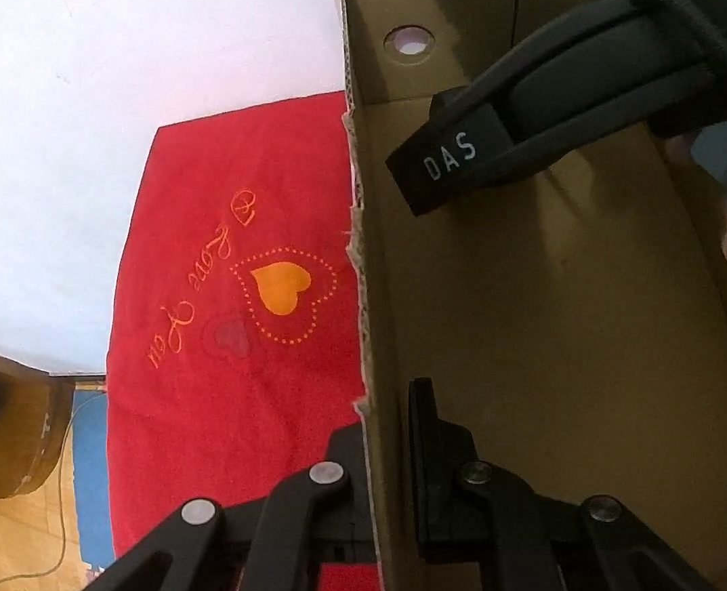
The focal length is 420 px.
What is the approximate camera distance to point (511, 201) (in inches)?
7.52

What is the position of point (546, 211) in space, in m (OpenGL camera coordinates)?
(0.089, 0.041, -0.187)

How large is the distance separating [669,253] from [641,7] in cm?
16.5

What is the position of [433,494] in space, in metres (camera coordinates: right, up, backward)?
(0.014, -0.043, -0.081)

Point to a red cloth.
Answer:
(225, 316)

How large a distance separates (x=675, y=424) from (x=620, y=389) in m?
0.035

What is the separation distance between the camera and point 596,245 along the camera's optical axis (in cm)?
17.8

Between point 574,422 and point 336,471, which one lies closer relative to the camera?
point 336,471

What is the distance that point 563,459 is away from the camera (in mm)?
151

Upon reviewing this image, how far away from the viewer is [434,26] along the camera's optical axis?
18.0cm

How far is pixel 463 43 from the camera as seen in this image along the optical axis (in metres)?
0.187

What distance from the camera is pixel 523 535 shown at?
63 millimetres

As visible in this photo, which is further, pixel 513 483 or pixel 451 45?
pixel 451 45

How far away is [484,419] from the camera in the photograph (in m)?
0.164

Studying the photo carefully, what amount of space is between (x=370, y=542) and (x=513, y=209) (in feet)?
0.542

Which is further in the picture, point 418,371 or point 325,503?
point 418,371

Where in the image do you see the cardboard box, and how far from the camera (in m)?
[557, 303], 0.174 m

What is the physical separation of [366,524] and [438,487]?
1.8 cm

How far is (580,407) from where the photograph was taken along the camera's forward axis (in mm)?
158
